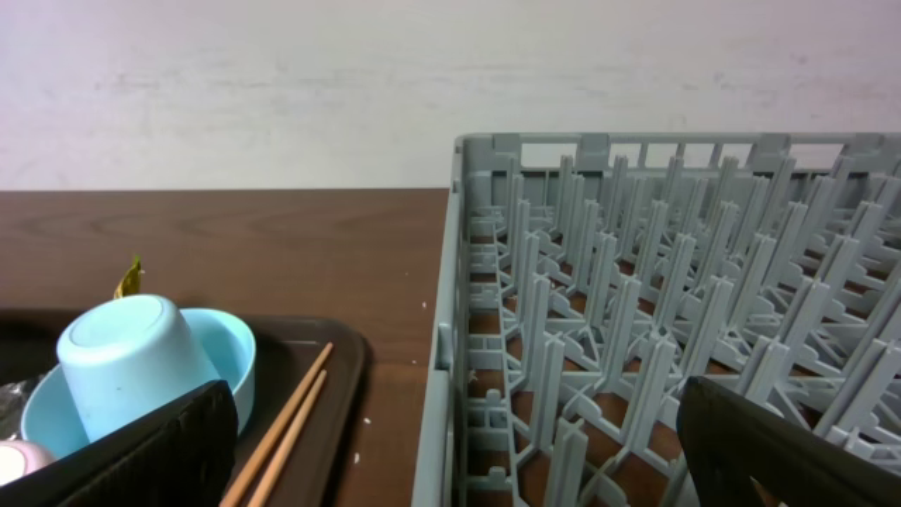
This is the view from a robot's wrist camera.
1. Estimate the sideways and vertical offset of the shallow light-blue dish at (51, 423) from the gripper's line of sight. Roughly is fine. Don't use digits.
Twenty-two centimetres left, twelve centimetres down
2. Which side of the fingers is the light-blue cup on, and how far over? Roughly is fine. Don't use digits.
Sixteen centimetres left
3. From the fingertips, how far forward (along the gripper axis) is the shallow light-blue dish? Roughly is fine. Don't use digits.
Eleven centimetres
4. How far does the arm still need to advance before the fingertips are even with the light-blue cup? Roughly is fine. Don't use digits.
Twelve centimetres
